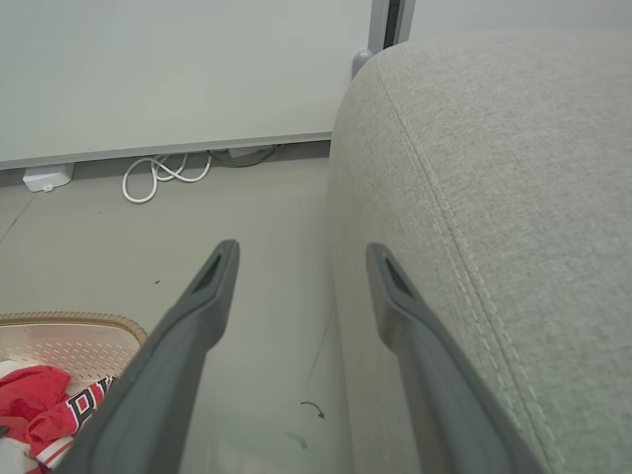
So how far is the basket at column 18, row 319 from the point at column 267, row 452 in millimetres?
=> About 316 millimeters
How far from the camera would you say the seat at column 545, row 198 is in millimetres?
=> About 151 millimeters
